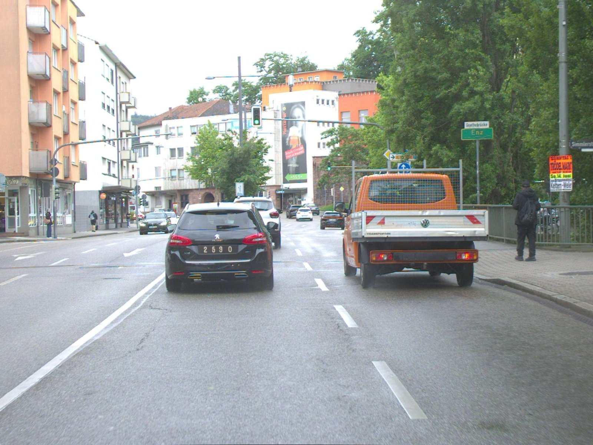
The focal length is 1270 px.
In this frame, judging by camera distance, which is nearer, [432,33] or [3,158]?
[432,33]

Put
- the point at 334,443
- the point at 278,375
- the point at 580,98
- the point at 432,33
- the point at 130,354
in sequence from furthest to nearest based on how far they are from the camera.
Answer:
the point at 432,33, the point at 580,98, the point at 130,354, the point at 278,375, the point at 334,443

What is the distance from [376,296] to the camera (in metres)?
18.8

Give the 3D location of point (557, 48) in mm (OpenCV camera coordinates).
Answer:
(6862, -4533, 33520)

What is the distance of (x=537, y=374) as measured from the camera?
11015 mm

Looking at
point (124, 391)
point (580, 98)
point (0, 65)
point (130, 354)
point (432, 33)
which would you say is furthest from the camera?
point (0, 65)

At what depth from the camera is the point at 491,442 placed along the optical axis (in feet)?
26.2

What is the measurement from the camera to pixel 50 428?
8.44m

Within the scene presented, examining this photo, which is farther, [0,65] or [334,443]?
[0,65]

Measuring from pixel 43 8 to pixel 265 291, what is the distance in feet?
194

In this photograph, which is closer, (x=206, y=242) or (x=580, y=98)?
(x=206, y=242)

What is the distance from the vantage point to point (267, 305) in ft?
57.9

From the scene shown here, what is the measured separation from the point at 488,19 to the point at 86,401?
55.3 meters

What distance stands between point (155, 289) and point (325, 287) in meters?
2.82

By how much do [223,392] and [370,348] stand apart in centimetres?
304

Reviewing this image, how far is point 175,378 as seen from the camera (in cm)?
1088

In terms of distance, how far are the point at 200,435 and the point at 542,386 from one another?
3301mm

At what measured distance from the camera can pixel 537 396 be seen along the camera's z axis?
31.9 ft

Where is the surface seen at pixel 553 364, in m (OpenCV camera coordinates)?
(2.33, 1.28, 11.59)

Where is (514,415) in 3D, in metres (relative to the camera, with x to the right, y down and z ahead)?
(1.54, 1.35, 8.99)

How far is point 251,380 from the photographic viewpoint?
1061cm

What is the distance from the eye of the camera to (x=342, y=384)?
408 inches

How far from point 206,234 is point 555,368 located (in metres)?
9.31
